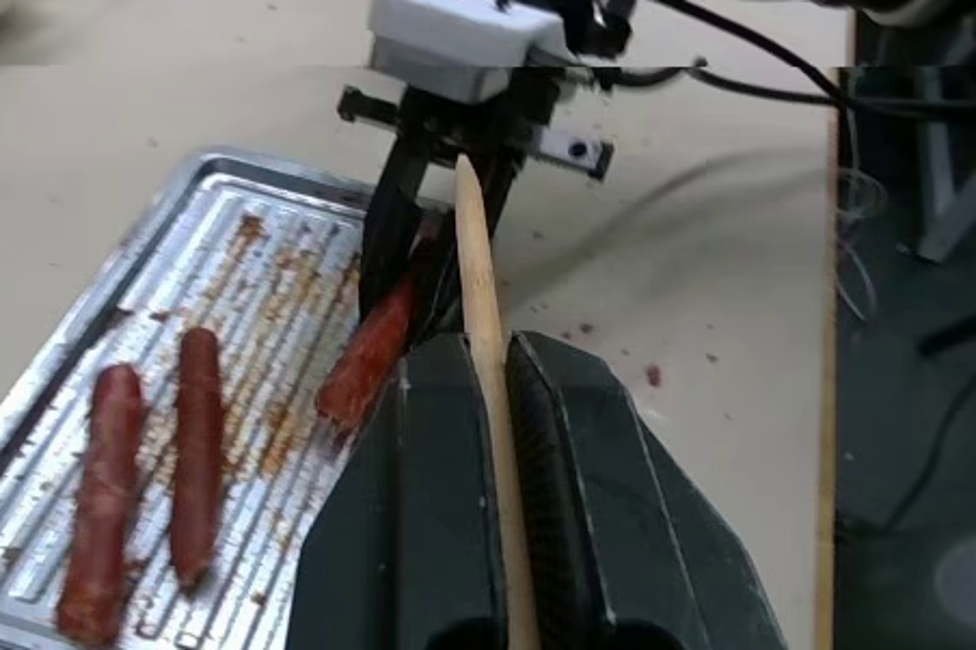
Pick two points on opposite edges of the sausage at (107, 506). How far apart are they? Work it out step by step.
Physical size ≈ 1.7 cm
Opposite edges: (76, 501), (132, 510)
Apparent size = √((132 − 76)² + (510 − 501)²) = 57 px
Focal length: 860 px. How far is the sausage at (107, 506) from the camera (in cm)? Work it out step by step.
Depth = focal length × physical size / apparent size = 860 × 1.7 / 57 = 25.6 cm
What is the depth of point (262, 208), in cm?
37.5
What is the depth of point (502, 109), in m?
0.302
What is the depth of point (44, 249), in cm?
34.8
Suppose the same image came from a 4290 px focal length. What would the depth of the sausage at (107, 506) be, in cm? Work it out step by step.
Depth = focal length × physical size / apparent size = 4290 × 1.7 / 57 = 127.9 cm
